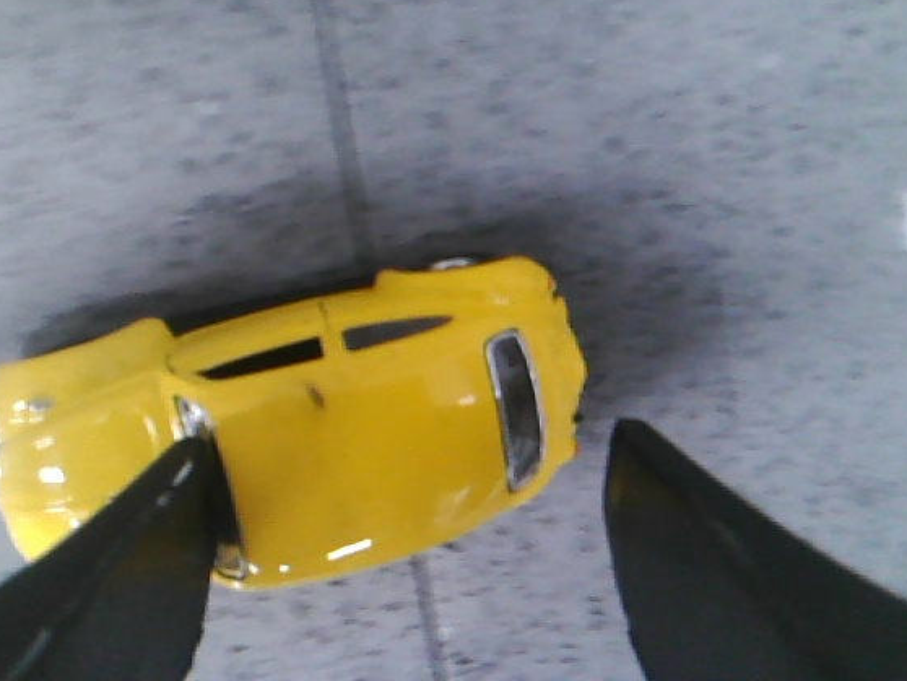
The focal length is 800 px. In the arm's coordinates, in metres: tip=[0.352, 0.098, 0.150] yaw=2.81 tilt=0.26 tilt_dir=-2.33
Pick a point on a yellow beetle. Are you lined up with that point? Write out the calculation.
Yellow beetle: pixel (381, 416)
Spot straight below the gripper: (422, 488)
Offset right in the picture ≈ -0.006 m
Offset up in the picture ≈ 0.011 m
Picture right, in the arm's axes = (cos(yaw), sin(yaw)) = (cos(2.81), sin(2.81)) = (-0.946, 0.326)
Picture up, in the arm's axes = (-sin(yaw), cos(yaw)) = (-0.326, -0.946)
Move = offset right × picture right + offset up × picture up = -0.006 × (-0.946, 0.326) + 0.011 × (-0.326, -0.946) = (0.002, -0.012) m
Target = tip + move = (0.352, 0.098) + (0.002, -0.012) = (0.354, 0.086) m
Length of the move = √(0.002² + (-0.012)²) = 0.012 m
Lined up (within 0.02 m)? 0.012 < 0.02, so yes
